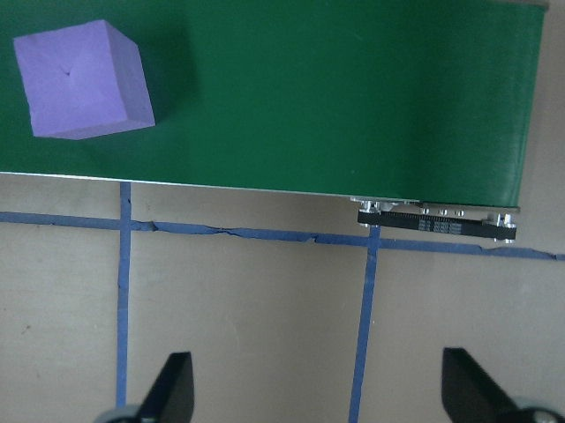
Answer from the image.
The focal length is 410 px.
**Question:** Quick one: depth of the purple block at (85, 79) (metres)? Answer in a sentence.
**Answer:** The purple block at (85, 79) lies at roughly 0.259 meters from the camera.

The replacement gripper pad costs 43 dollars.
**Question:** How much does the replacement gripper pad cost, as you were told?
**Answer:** The replacement gripper pad costs 43 dollars.

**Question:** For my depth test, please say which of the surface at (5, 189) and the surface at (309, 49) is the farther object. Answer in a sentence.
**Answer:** Out of the surface at (5, 189) and the surface at (309, 49), the one further from the camera is the surface at (5, 189).

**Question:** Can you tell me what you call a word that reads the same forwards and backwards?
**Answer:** A palindrome

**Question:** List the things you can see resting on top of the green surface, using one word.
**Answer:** Block

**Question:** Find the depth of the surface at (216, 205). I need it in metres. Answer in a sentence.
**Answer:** The camera sees the surface at (216, 205) at a depth of 0.391 meters.

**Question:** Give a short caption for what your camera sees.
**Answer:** Workspace with green panel and blue lines

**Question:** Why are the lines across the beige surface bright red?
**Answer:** The lines on the beige surface are blue, not red.

